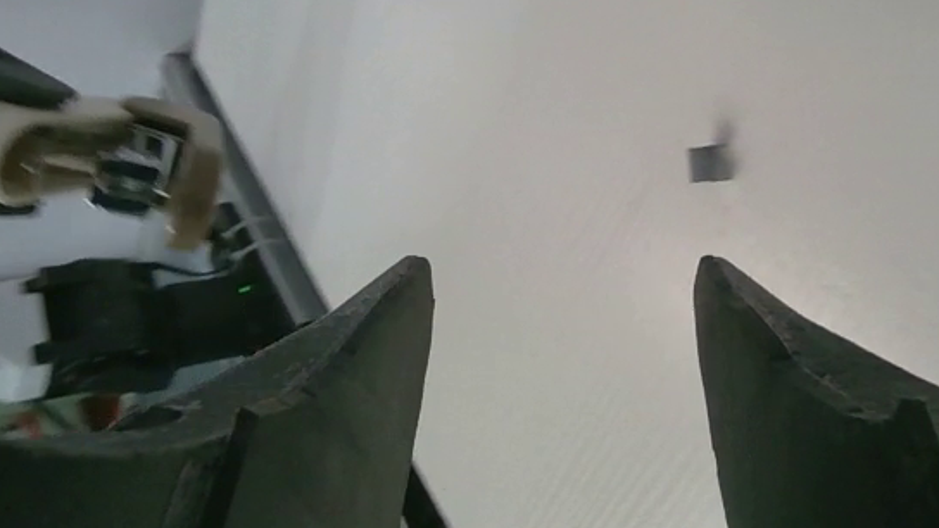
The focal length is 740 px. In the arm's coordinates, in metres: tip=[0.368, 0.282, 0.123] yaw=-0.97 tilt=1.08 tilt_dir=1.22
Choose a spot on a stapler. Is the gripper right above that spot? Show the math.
Stapler: pixel (75, 152)
Where the gripper would land: (838, 217)
Offset right in the picture ~ -0.098 m
Offset up in the picture ~ 0.023 m
Picture right, in the arm's axes = (cos(yaw), sin(yaw)) = (cos(-0.97), sin(-0.97)) = (0.565, -0.825)
Picture up, in the arm's axes = (-sin(yaw), cos(yaw)) = (0.825, 0.565)
Move = offset right * picture right + offset up * picture up = -0.098 * (0.565, -0.825) + 0.023 * (0.825, 0.565) = (-0.036, 0.094) m
New position = tip + move = (0.368, 0.282) + (-0.036, 0.094) = (0.332, 0.376) m
Length of the move = sqrt((-0.036)**2 + 0.094**2) = 0.101 m
Lined up (within 0.02 m)? 0.101 >= 0.02, so no
